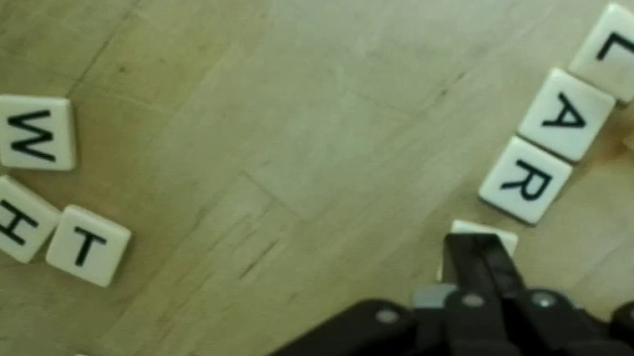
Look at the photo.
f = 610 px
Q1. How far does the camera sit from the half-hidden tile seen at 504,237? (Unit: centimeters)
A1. Around 16.7 cm.

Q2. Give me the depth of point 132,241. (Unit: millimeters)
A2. Around 177 mm.

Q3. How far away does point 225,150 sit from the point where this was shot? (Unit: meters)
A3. Around 0.168 m.

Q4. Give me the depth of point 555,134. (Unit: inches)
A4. Around 6.2 in.

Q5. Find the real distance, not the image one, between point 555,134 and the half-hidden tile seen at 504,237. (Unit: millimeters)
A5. Around 31 mm.

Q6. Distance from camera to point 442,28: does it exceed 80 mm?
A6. Yes.

